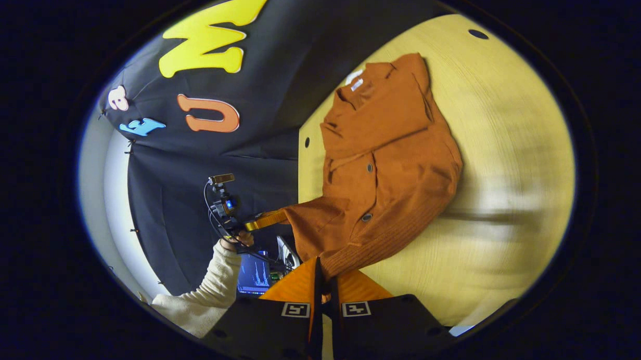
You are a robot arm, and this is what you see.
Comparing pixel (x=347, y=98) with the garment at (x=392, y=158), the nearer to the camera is the garment at (x=392, y=158).
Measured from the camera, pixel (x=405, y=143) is 19.9 cm away.
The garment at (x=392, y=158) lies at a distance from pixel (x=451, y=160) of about 9.1 cm.
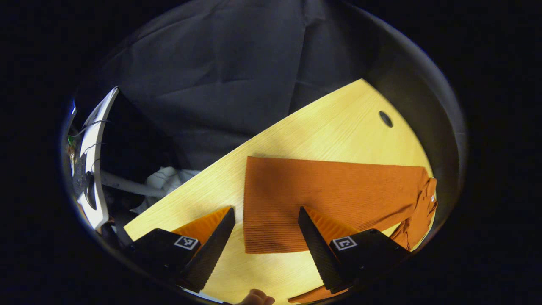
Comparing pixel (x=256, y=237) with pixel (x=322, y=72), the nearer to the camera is pixel (x=256, y=237).
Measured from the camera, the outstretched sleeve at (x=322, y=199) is 13.9 cm away.
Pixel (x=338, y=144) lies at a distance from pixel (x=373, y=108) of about 18.9 cm.
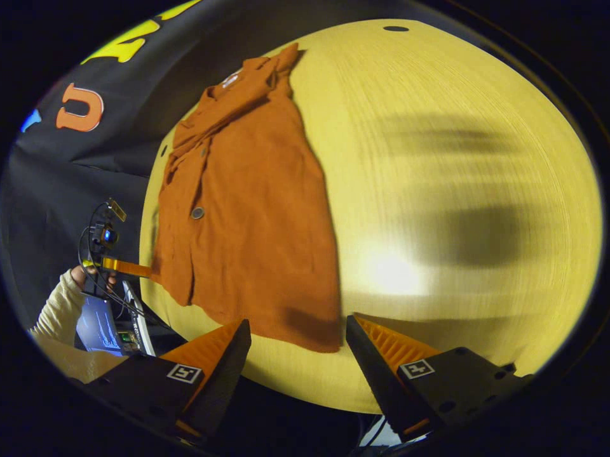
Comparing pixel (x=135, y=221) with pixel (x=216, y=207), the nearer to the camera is pixel (x=216, y=207).
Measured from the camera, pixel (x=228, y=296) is 20.5 cm away.
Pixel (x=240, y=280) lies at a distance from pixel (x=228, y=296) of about 3.3 cm.
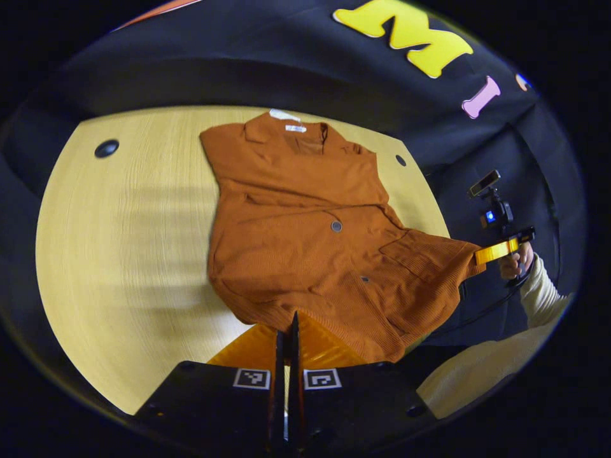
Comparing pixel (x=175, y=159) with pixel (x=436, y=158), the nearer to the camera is pixel (x=175, y=159).
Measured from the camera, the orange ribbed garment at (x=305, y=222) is 31.5 cm away.
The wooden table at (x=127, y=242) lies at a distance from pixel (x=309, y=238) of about 27.4 cm.
